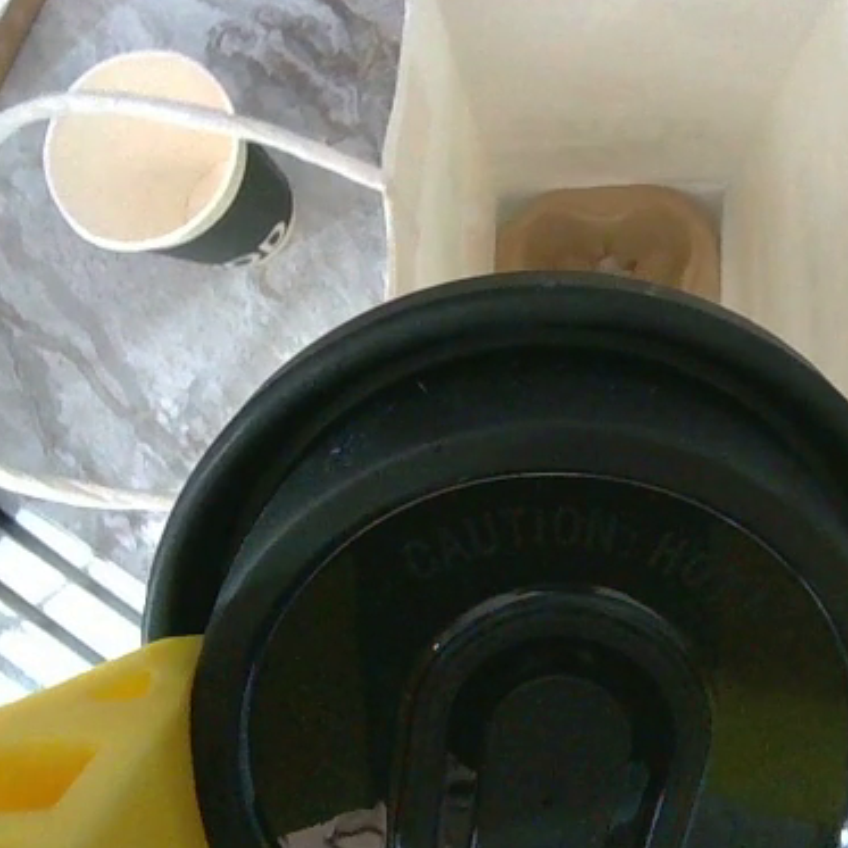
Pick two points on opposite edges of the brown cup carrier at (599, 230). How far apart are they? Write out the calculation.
Real size ≈ 10.2 cm
Endpoints: (508, 218), (719, 247)
Size in pixels = sqrt((719 - 508)^2 + (247 - 218)^2) = 213 px
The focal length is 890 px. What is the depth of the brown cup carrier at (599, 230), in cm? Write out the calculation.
Distance = focal length * real size / size in pixels = 890 * 10.2 / 213 = 42.6 cm
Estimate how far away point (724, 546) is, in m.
0.080
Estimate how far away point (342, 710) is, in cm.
8.2
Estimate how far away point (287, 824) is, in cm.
8.4
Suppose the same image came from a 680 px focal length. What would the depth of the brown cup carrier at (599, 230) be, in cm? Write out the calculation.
Distance = focal length * real size / size in pixels = 680 * 10.2 / 213 = 32.6 cm
